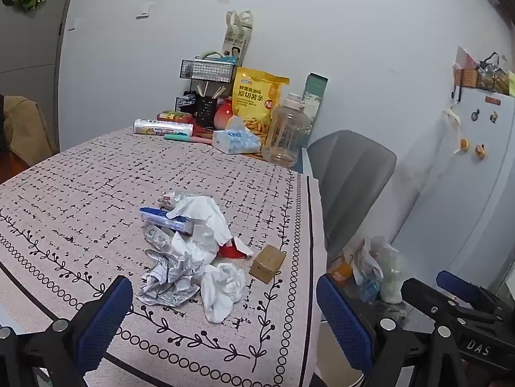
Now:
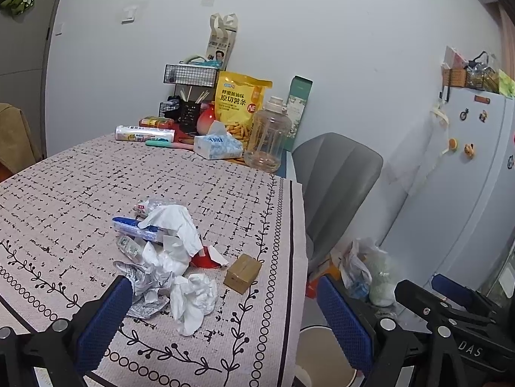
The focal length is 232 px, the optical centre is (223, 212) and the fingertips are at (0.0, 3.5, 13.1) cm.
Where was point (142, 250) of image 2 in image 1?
[171, 240]
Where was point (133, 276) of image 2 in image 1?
[165, 264]
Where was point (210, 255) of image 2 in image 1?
[236, 245]
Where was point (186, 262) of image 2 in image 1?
[214, 252]
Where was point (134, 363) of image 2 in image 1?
[165, 351]
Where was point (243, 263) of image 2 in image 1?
[268, 254]
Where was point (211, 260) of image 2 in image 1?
[237, 250]
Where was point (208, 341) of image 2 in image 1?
[237, 329]
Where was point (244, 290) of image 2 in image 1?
[269, 280]
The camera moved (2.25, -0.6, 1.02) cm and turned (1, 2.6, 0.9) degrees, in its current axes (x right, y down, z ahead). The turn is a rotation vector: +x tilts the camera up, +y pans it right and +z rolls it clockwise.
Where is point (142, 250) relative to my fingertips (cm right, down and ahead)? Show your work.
Same point in image 1: (171, 240)
Lens distortion: too large to triangulate
Estimated depth ≈ 28.3 cm
Right of the camera ≈ -10.3 cm
Down from the camera ≈ 4.9 cm
Offset = (right, down, depth) - fingertips = (-10.3, 4.9, 28.3) - (0.0, 3.5, 13.1) = (-10.3, 1.4, 15.2) cm
Between the fingers? no
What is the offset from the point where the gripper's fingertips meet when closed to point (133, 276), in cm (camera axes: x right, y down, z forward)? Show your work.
Same point in image 1: (165, 264)
Lens distortion: too large to triangulate
Estimated depth ≈ 21.9 cm
Right of the camera ≈ -9.2 cm
Down from the camera ≈ 6.5 cm
Offset = (right, down, depth) - fingertips = (-9.2, 6.5, 21.9) - (0.0, 3.5, 13.1) = (-9.2, 3.0, 8.8) cm
Between the fingers? no
